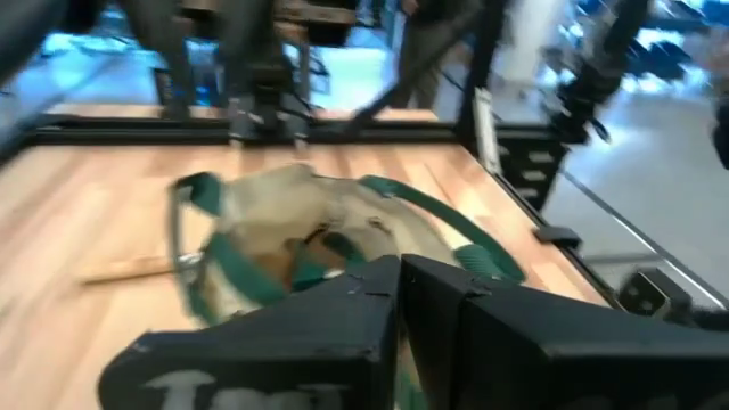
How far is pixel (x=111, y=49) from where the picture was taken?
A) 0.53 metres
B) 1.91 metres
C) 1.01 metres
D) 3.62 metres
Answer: D
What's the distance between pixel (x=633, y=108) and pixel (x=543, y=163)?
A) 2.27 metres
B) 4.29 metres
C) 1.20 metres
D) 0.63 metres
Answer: B
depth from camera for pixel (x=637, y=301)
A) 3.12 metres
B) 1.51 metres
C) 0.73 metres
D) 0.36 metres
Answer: D
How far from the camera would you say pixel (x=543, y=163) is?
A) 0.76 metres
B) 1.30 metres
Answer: A
